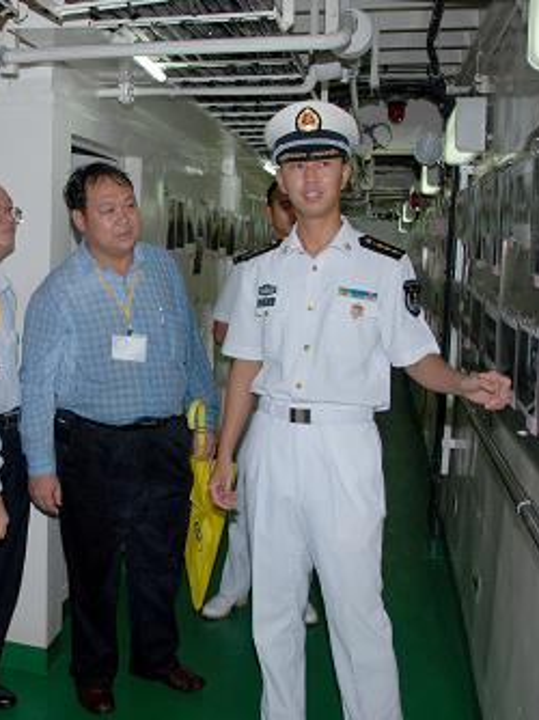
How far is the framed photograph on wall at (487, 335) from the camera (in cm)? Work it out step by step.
Edge pixels: (487, 311), (486, 369)
Real size ≈ 22.3 cm
Size in pixels = √((487 - 486)² + (369 - 311)²) = 58 px
Focal length ≈ 850 px
Distance from the camera = focal length · real size / size in pixels = 850 · 22.3 / 58 = 326.8 cm
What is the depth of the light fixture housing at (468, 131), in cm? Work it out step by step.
Edge pixels: (467, 96), (463, 165)
Real size ≈ 29.9 cm
Size in pixels = √((467 - 463)² + (165 - 96)²) = 69 px
Distance from the camera = focal length · real size / size in pixels = 850 · 29.9 / 69 = 368.3 cm
